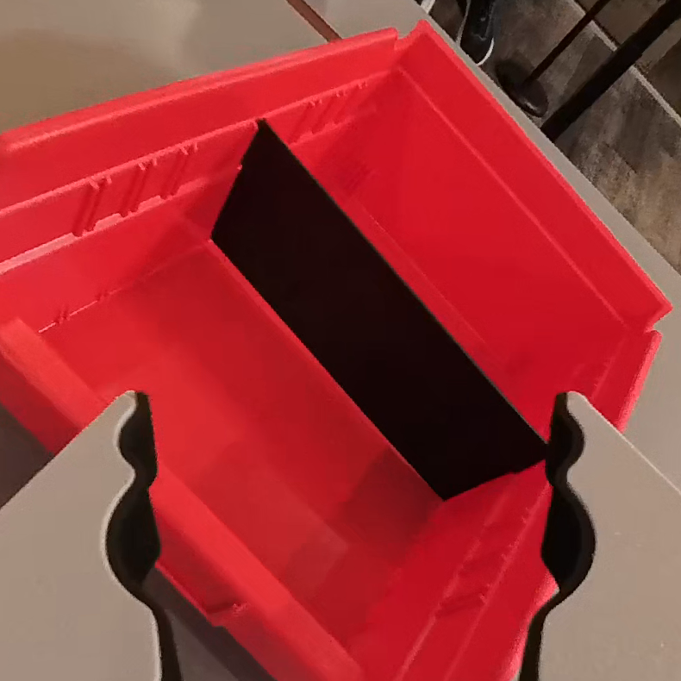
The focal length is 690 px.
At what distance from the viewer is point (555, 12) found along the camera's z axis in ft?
11.301

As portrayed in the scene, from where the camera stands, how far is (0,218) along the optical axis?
218 millimetres

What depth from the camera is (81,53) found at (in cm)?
40.2

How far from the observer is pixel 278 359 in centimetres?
35.2

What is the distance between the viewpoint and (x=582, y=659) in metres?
0.070

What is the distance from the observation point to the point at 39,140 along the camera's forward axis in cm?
21.0
